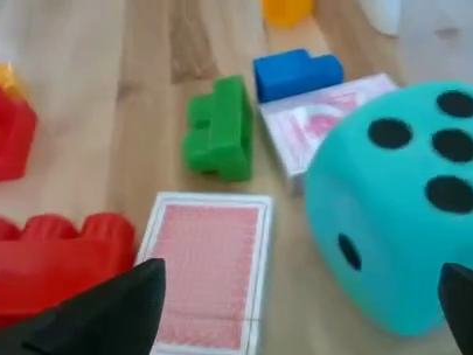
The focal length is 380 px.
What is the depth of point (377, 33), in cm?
32.2
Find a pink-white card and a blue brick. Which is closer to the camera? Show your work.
Pink-white card: at (207, 232), depth ~ 19.5 cm
Blue brick: at (293, 74), depth ~ 24.7 cm
Comparison: 19.5 < 24.7
Closer to the camera: pink-white card
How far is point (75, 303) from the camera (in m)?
0.077
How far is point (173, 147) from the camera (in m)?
0.259
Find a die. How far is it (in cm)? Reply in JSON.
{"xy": [446, 181], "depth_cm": 12.6}
